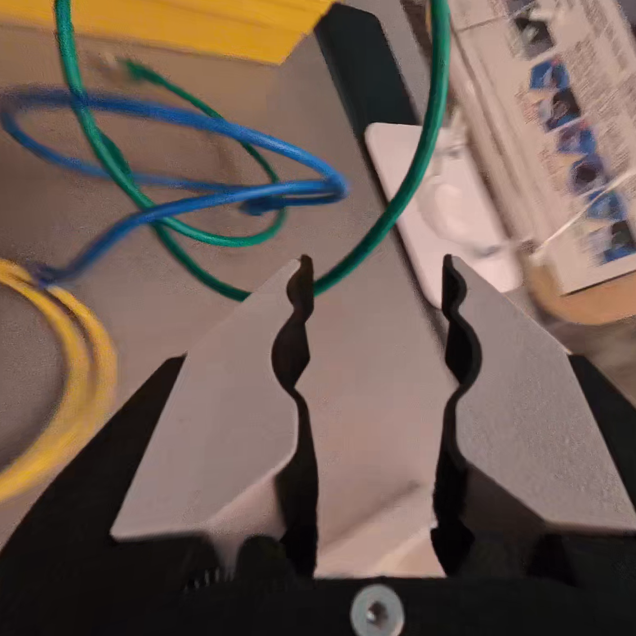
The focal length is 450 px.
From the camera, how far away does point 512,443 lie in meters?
0.072

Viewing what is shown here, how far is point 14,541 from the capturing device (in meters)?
0.070

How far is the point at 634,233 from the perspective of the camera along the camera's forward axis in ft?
1.005

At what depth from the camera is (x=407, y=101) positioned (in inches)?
21.50

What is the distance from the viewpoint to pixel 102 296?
12.69 inches

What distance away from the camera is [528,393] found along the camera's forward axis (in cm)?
8.1

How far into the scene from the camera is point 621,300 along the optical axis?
1.042 feet

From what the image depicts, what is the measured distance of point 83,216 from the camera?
1.084ft

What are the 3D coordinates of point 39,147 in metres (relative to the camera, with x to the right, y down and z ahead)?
(-0.174, -0.112, 0.318)

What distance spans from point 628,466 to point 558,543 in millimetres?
19

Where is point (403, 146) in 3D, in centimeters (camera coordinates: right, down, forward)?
(10.4, -20.1, 51.0)

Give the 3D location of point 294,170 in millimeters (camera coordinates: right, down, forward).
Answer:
(-17, -140, 427)

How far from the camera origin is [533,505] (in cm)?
6.3
